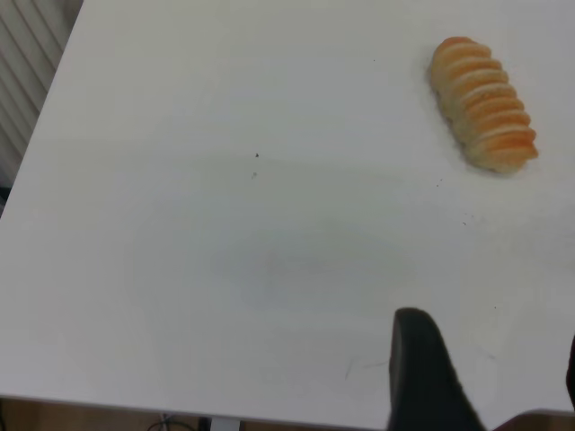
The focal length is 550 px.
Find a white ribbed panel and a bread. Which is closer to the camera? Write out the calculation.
White ribbed panel: at (27, 54), depth ≈ 71.2 cm
Bread: at (484, 102), depth ≈ 48.9 cm
Comparison: 48.9 < 71.2
Closer: bread
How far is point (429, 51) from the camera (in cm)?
56.6
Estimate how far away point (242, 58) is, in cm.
55.8
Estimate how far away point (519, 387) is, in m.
0.411
